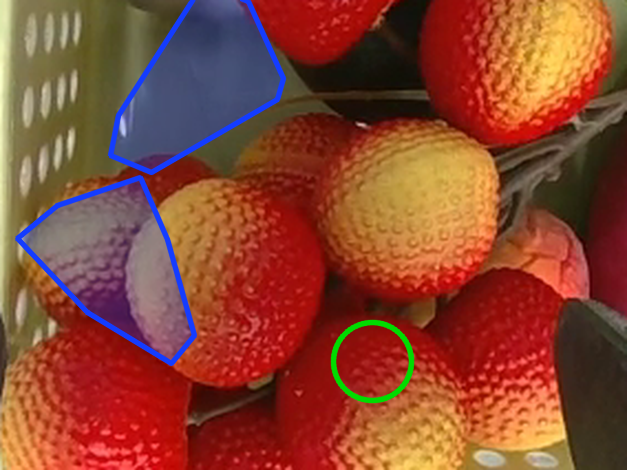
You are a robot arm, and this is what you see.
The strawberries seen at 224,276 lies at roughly 6.6 inches from the camera.
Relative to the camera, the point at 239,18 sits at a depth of 10.3 inches.
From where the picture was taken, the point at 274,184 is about 8.9 inches away.
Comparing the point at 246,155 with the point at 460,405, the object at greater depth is the point at 246,155.
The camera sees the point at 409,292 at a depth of 7.4 inches.
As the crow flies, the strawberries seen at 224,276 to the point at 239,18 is 4.6 inches.
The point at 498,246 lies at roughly 9.2 inches from the camera.
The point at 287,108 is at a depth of 10.6 inches.
